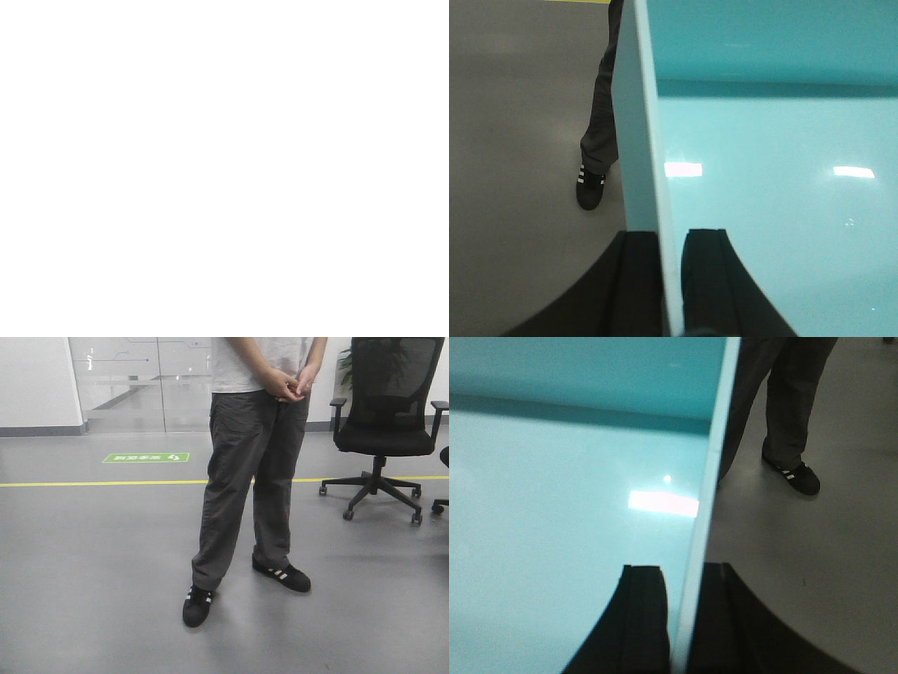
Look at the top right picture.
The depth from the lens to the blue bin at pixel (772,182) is 23.4 cm.
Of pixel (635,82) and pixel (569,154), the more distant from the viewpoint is pixel (569,154).
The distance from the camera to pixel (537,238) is 122.5 cm.
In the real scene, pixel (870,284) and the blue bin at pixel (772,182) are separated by 9.8 cm, point to point.
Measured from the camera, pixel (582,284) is 8.5 cm away.
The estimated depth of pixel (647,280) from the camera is 9.2 cm.
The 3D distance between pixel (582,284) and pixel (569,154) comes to 135.0 cm.
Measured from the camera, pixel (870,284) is 24.0 cm away.
